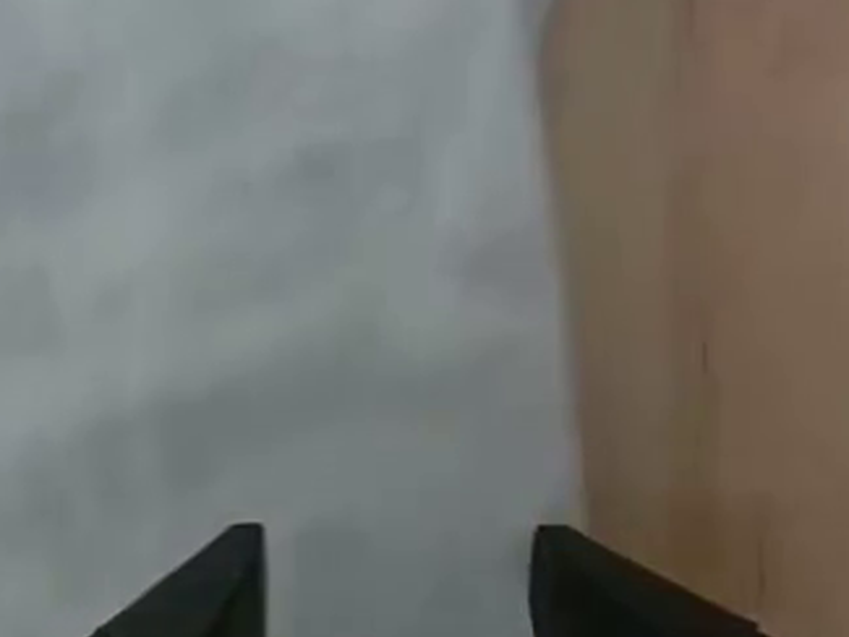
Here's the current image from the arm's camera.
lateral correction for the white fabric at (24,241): left
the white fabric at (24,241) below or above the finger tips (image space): above
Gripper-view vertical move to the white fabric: up
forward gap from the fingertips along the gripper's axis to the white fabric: 2.2 centimeters
